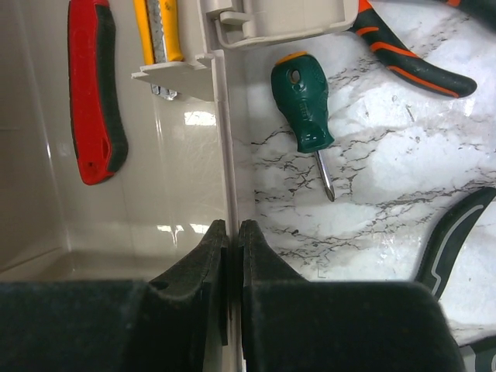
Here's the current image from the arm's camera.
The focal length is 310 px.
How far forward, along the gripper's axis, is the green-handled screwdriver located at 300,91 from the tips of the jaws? The green-handled screwdriver located at 300,91 is 78 millimetres ahead.
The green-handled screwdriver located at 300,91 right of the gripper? Yep.
